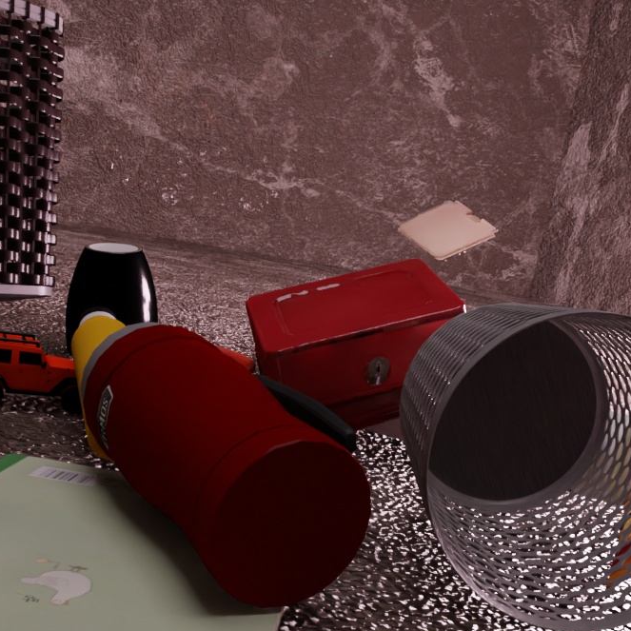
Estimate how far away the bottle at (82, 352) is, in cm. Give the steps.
Opposite edges: (107, 312), (93, 452)
Real size across the view ≈ 9.5 cm
Size in the image = sqrt((107 - 93)^2 + (452 - 312)^2) = 141 px
Focal length ≈ 870 px
Depth = focal length * real size / size in the image = 870 * 9.5 / 141 = 58.6 cm
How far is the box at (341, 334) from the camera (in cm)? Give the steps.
Opposite edges: (255, 357), (465, 309)
Real size across the view ≈ 16.8 cm
Size in the image = sqrt((465 - 255)^2 + (357 - 309)^2) = 215 px
Depth = focal length * real size / size in the image = 870 * 16.8 / 215 = 68.0 cm
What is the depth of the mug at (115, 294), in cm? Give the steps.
Opposite edges: (138, 247), (67, 352)
Real size across the view ≈ 12.2 cm
Size in the image = sqrt((138 - 67)^2 + (352 - 247)^2) = 127 px
Depth = focal length * real size / size in the image = 870 * 12.2 / 127 = 83.6 cm
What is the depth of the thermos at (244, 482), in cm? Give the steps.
Opposite edges: (90, 352), (346, 566)
Real size across the view ≈ 17.1 cm
Size in the image = sqrt((346 - 90)^2 + (566 - 352)^2) = 334 px
Depth = focal length * real size / size in the image = 870 * 17.1 / 334 = 44.5 cm
